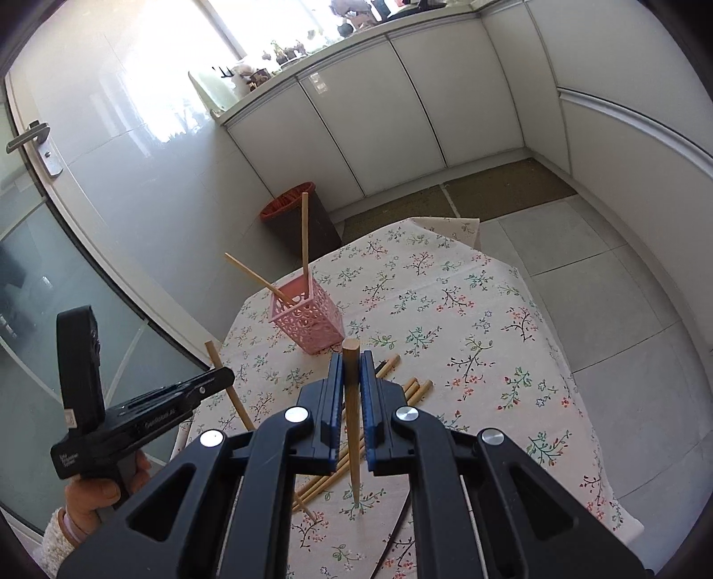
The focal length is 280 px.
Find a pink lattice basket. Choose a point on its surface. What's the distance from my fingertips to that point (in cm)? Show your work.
Where the fingertips would meet: pixel (354, 370), depth ≈ 12.9 cm
Pink lattice basket: pixel (313, 322), depth ≈ 39.2 cm
Ahead = object depth - fingertip depth = 39.2 - 12.9 = 26.3 cm
Right of the fingertips ≈ -5.7 cm
Down from the fingertips ≈ 0.4 cm
Total distance = sqrt(ahead^2 + right^2 + down^2) = sqrt(26.3^2 + (-5.7)^2 + 0.4^2) = 26.9 cm
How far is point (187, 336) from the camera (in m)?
0.54
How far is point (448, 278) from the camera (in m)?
0.41
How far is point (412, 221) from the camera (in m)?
0.54
